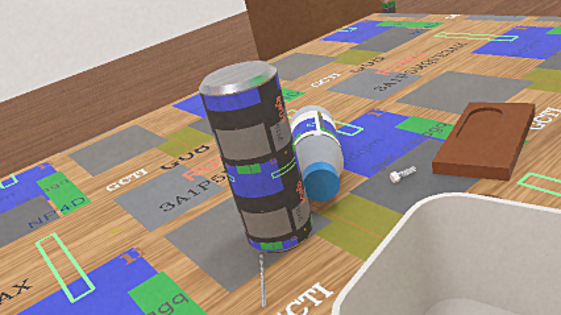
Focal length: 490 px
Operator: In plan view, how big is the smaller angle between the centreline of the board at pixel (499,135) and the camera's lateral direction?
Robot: Approximately 57 deg.
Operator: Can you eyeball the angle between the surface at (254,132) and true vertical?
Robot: Approximately 0 deg.
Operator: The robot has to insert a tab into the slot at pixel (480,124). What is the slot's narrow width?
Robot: Approximately 3 cm.
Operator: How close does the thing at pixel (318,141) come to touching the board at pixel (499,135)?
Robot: Approximately 7 cm.
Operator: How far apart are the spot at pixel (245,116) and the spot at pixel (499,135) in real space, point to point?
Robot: Approximately 24 cm.
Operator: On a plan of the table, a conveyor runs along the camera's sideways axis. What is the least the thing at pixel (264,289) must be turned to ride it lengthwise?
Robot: Approximately 87 deg.
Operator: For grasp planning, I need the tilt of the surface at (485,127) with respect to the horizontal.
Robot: Approximately 1 deg.
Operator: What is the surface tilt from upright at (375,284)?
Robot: Approximately 0 deg.
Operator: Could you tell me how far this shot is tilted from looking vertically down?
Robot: Approximately 64 deg.
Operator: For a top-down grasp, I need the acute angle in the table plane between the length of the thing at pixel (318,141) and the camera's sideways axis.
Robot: Approximately 90 deg.
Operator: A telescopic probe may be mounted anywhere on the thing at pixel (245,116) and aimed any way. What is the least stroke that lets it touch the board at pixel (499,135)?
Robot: Approximately 11 cm.
